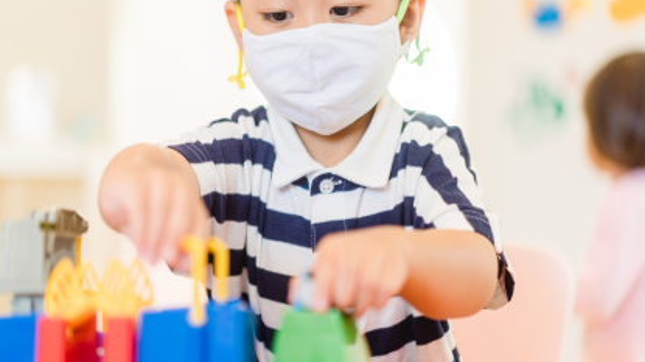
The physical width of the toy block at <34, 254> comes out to 5 cm.
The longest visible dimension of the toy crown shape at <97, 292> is 6 cm.
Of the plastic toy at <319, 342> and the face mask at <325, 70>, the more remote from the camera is the face mask.
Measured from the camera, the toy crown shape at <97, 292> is 69 cm away.
